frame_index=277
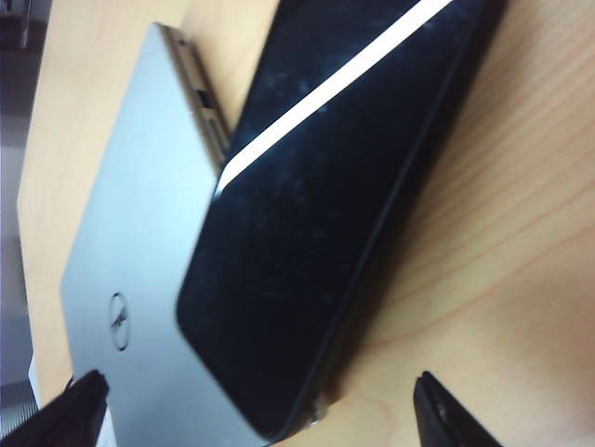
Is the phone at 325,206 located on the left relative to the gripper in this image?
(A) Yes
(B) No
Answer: B
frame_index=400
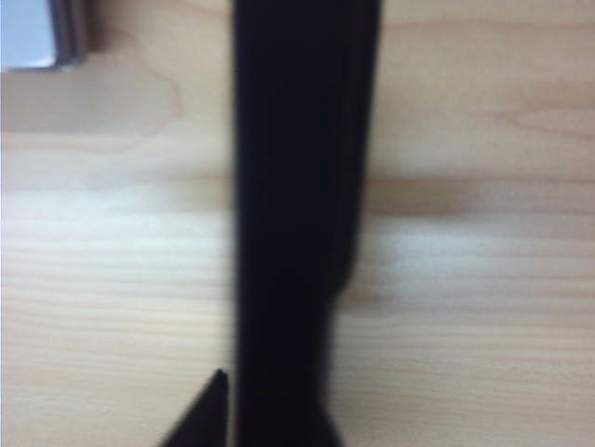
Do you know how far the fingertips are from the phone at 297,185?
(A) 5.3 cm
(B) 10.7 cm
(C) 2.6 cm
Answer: A
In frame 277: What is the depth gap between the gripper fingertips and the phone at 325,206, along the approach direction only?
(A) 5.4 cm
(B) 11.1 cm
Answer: A
